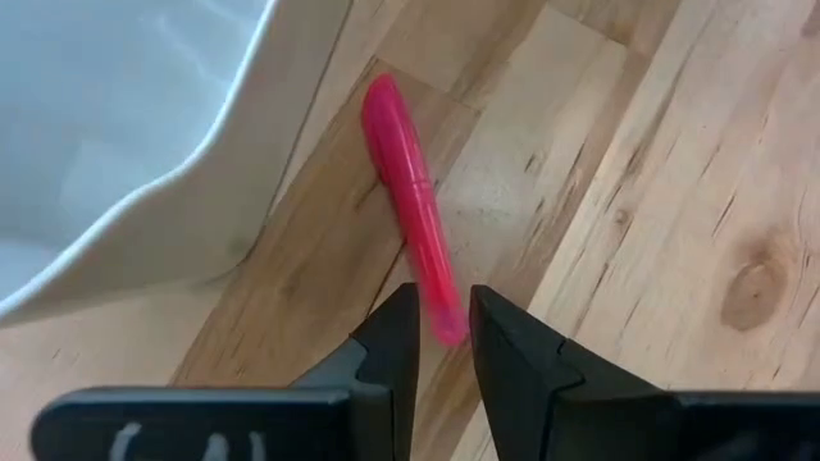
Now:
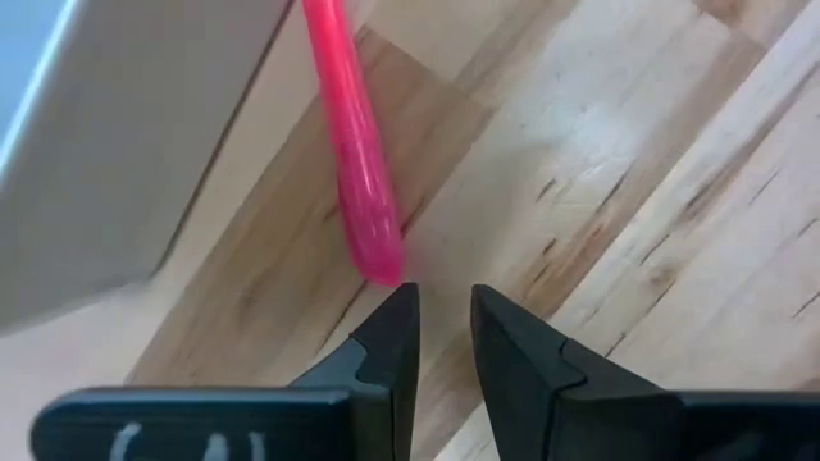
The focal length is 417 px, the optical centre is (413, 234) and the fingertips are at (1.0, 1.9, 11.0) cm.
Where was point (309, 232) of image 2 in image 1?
[342, 221]
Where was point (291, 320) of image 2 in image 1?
[331, 305]
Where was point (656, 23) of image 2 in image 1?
[580, 47]
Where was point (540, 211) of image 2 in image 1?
[529, 179]
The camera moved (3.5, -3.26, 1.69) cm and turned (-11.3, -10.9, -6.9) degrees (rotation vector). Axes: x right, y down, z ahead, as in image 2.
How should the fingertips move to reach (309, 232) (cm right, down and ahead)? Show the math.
In image 1: (342, 221)
Lens distortion: small
Without the rotation = (342, 221) rotated by (11.3, 10.9, 6.9) degrees = (428, 134)
Shift in x = 428 - 309 = 119 px
Pixels from centre = 428 - 413 = 15 px
Depth = (focal length · move right - pixels from centre · move ahead) / shift = (417 · 3.5 - 15 · 1.69) / 119 = (1459.5 - 25.35) / 119 = 1434.15 / 119 = 12.1 cm
Right of the camera = (x - centre x) · depth / focal length = (309 - 413) · 12.1 / 417 = -3.0 cm
Down from the camera = (y - centre y) · depth / focal length = (232 - 234) · 12.1 / 417 = -0.1 cm
From the fingertips = (right, down, depth) - fingertips = (-3.0, -0.1, 12.1) - (1.0, 1.9, 11.0) = (-4.0, -2.0, 1.1) cm
Would closing now pinch that exact spot? no
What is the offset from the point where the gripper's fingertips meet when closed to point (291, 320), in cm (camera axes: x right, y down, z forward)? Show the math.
In image 1: (331, 305)
Lens distortion: small
Without the rotation = (331, 305) rotated by (11.3, 10.9, 6.9) degrees = (409, 216)
Shift in x = 409 - 291 = 118 px
Pixels from centre = 409 - 413 = -4 px
Depth = (focal length · move right - pixels from centre · move ahead) / shift = (417 · 3.5 - (-4) · 1.69) / 118 = (1459.5 - (-6.76)) / 118 = 1466.26 / 118 = 12.4 cm
Right of the camera = (x - centre x) · depth / focal length = (291 - 413) · 12.4 / 417 = -3.6 cm
Down from the camera = (y - centre y) · depth / focal length = (320 - 234) · 12.4 / 417 = 2.6 cm
From the fingertips = (right, down, depth) - fingertips = (-3.6, 2.6, 12.4) - (1.0, 1.9, 11.0) = (-4.6, 0.7, 1.4) cm
Would closing now pinch that exact spot? maybe
